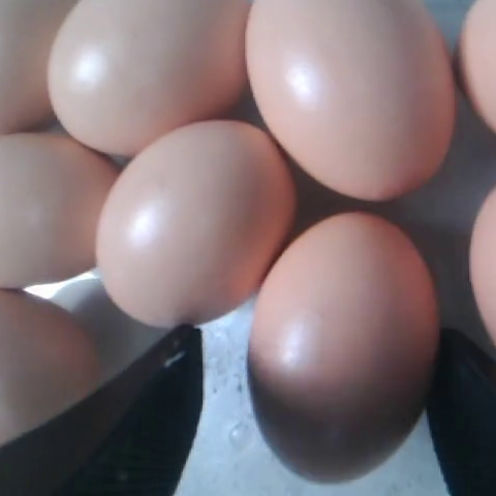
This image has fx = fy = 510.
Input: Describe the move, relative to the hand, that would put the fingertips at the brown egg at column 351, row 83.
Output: That's 0.6 cm right, 6.3 cm up and 0.1 cm back.
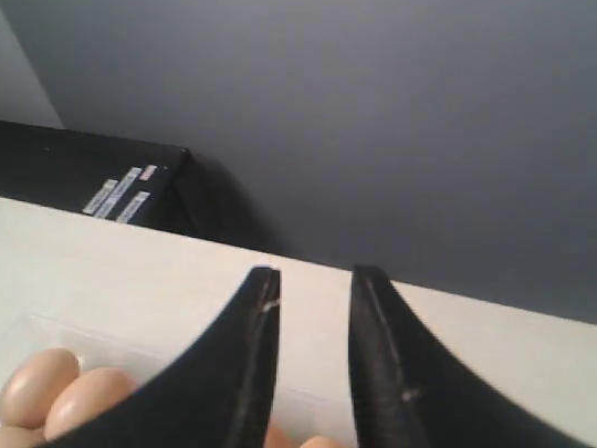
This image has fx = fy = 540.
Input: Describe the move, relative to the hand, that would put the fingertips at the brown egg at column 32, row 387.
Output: That's 18.6 cm left, 19.4 cm down and 18.6 cm forward.
